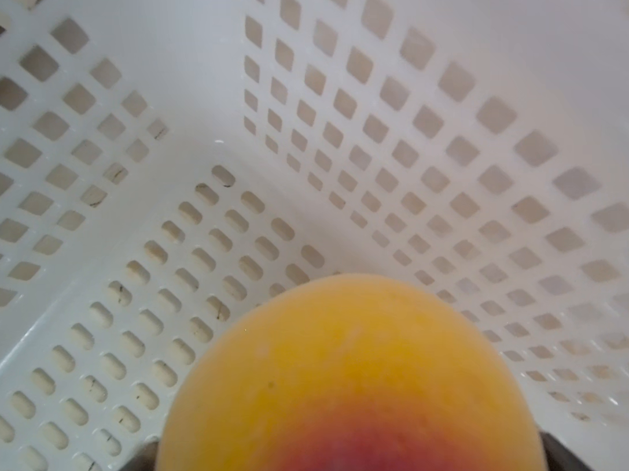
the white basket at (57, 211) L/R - left
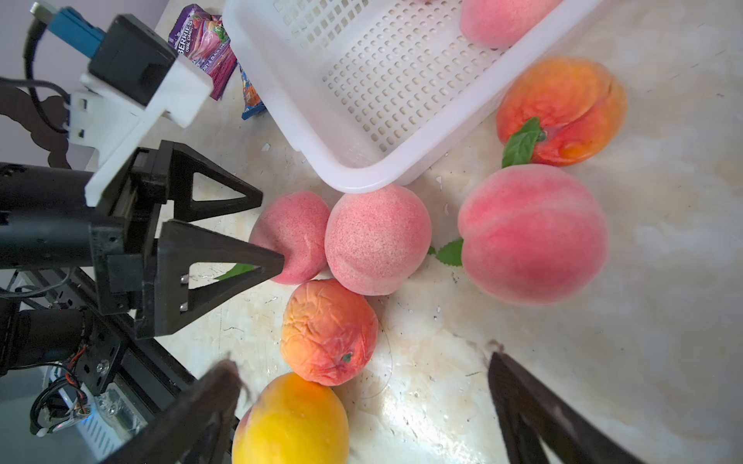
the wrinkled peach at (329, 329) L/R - left
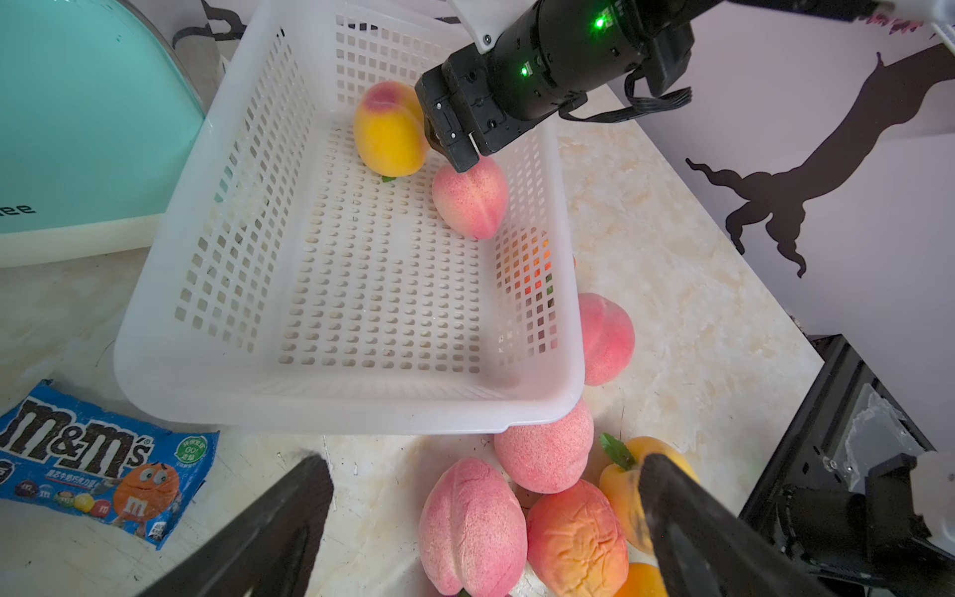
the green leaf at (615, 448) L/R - right
